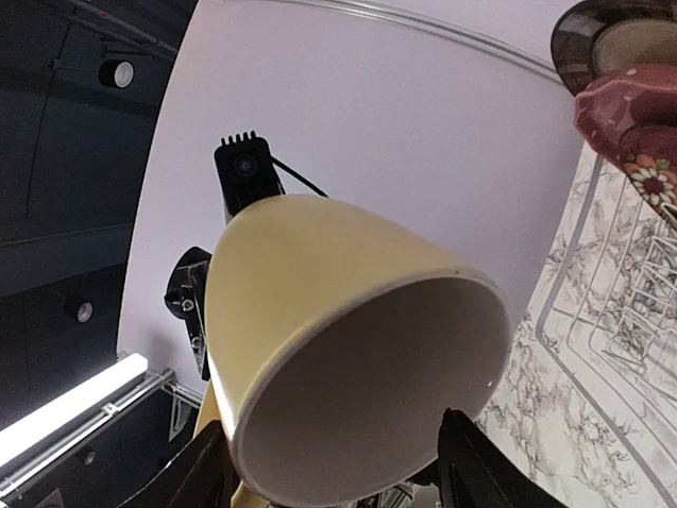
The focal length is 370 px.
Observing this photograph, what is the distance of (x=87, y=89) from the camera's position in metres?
2.372

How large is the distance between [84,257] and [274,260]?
141.52 inches

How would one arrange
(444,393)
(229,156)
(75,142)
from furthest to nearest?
(75,142) → (229,156) → (444,393)

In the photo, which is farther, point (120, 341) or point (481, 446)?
point (120, 341)

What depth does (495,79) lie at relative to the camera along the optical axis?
644 millimetres

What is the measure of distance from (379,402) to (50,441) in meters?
0.769

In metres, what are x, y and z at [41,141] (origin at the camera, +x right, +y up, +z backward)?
(-2.323, 0.880, -2.120)

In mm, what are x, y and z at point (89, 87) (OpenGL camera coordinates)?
(-2103, 1412, -2384)

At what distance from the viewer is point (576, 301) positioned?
45.6cm

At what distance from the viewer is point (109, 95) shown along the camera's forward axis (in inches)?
103.45

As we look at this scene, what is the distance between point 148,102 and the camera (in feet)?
10.209

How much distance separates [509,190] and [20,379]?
3.712m

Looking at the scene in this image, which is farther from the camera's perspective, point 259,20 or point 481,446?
point 259,20

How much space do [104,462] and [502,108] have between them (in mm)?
4621

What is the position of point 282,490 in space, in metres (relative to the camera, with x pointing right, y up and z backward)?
(-0.014, -0.061, -0.081)

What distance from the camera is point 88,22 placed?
2066 mm

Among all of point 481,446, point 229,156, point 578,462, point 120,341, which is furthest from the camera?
point 120,341

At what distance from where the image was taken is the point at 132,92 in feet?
9.420

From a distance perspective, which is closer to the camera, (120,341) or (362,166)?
(362,166)

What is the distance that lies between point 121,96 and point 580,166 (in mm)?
3538

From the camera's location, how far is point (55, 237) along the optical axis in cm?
246.3

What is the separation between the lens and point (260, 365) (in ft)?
0.200

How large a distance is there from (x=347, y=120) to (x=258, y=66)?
24.2 centimetres
